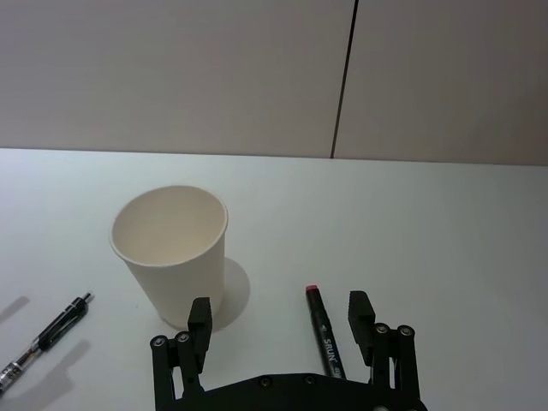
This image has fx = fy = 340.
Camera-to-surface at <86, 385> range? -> approximately 28.9 cm
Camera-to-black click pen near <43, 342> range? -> approximately 29.9 cm
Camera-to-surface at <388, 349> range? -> approximately 14.1 cm
